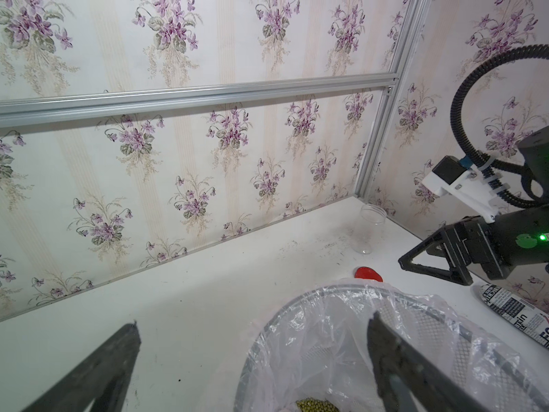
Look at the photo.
Operator: What's the camera depth reading for the spot at (423, 341), in centimetres? Tell me briefly.
Robot: 23 centimetres, roughly.
Operator: how much deeper in the frame is the spot at (134, 267) than the spot at (107, 54)
Measure in centimetres. Tell me briefly.
Robot: 21 centimetres, approximately.
Operator: Estimate depth: the spot at (231, 148). Measure in centimetres. Tell me briefly.
Robot: It's 59 centimetres away.
Operator: Which of these two is further from the camera: the spot at (158, 192), the spot at (500, 156)? Tell me briefly.
Robot: I'd go with the spot at (500, 156).
Operator: Can you tell how far the spot at (151, 33) is from the camera, in centimetres? Tell me briefly.
Robot: 40 centimetres.
